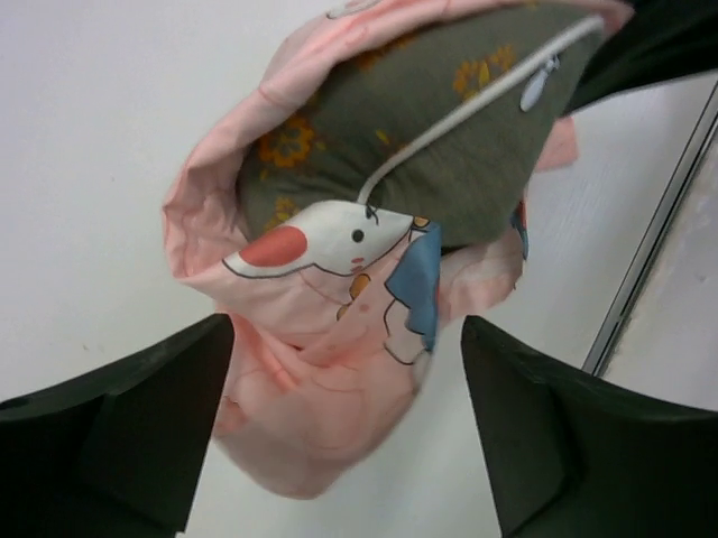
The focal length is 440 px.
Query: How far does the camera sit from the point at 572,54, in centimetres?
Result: 13.3
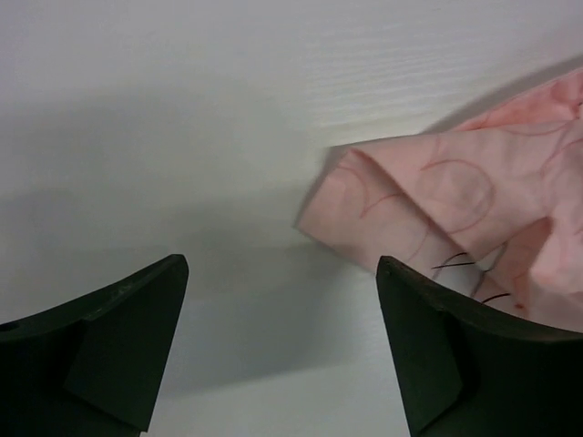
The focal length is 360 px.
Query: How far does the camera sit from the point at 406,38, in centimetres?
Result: 15.0
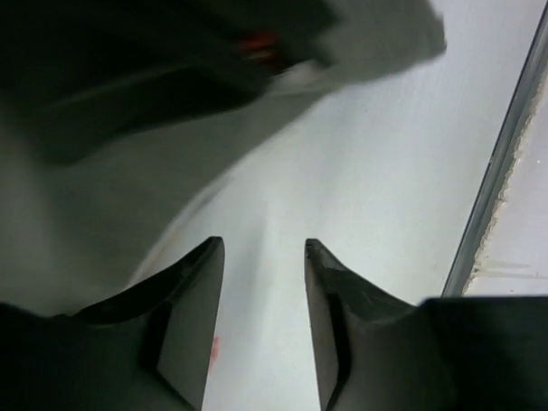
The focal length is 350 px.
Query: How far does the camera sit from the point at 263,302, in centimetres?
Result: 26.1
